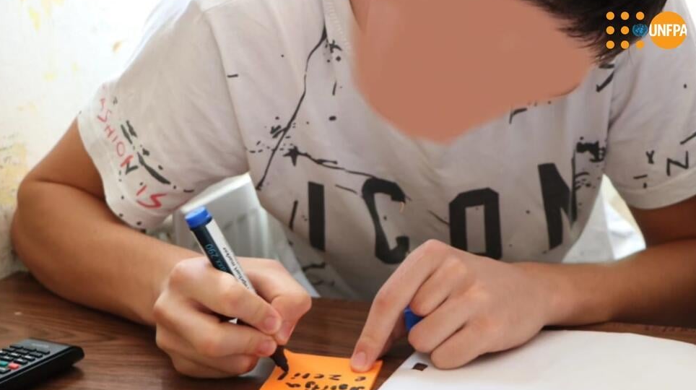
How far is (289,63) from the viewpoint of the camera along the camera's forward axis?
0.72 metres

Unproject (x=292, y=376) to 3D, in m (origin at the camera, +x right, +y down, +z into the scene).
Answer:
(-0.04, 0.14, 0.58)

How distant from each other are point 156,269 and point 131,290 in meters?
0.03

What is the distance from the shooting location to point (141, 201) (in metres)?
0.74

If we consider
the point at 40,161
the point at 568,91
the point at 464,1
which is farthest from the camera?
the point at 40,161

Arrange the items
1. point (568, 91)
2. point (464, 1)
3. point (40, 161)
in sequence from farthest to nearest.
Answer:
point (40, 161), point (568, 91), point (464, 1)

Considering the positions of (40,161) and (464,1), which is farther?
(40,161)

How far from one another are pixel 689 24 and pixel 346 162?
1.14ft

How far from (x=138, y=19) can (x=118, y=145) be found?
366mm

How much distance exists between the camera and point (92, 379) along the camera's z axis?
59 cm

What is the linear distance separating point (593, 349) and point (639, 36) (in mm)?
242

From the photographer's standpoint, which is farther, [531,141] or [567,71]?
[531,141]

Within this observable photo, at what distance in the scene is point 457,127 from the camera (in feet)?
2.29

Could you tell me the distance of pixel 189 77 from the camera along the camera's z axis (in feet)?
2.35

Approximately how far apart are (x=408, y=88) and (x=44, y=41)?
1.45 ft

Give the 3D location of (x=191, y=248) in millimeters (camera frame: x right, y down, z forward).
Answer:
(-201, 68, 977)

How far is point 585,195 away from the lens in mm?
813

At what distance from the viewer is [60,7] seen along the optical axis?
87 centimetres

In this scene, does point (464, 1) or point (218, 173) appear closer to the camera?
point (464, 1)

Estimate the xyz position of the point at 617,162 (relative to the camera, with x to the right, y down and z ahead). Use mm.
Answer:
(271, -33, 765)

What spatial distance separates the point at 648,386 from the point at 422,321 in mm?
165

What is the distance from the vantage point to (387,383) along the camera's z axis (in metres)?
0.55

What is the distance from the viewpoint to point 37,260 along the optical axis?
2.54ft
